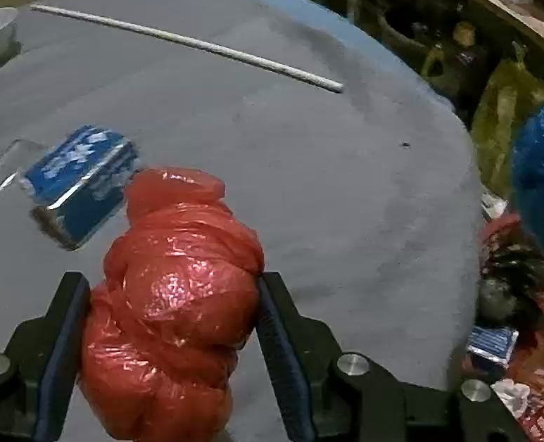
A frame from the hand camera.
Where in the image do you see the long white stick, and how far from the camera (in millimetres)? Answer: (x=190, y=42), 480 millimeters
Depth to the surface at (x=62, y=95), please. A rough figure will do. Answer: Approximately 429 millimeters.
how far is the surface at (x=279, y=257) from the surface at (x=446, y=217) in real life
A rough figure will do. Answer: approx 134 millimeters
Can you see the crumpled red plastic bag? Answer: Yes.
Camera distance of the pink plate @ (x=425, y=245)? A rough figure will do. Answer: I don't see a pink plate.
